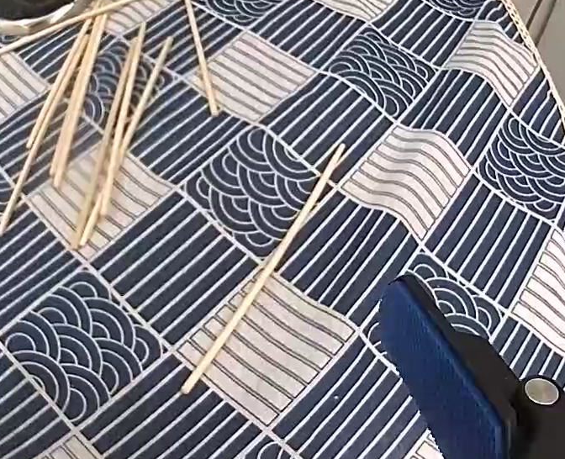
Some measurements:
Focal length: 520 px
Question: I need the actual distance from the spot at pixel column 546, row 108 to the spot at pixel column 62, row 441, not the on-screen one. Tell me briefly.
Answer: Somewhere around 0.41 m.

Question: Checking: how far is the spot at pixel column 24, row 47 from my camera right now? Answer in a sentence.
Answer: That's 0.38 m.

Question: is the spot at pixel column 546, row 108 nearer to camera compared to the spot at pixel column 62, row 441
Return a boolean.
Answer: false

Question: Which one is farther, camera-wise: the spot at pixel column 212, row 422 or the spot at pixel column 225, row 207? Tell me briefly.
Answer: The spot at pixel column 225, row 207.

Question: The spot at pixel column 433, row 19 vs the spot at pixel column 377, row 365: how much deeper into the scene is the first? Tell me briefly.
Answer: Roughly 0.14 m farther from the camera.

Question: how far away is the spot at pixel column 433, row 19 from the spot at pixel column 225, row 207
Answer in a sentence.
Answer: It comes to 0.26 m.

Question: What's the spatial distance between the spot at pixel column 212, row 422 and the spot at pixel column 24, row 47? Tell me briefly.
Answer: Looks like 0.34 m.

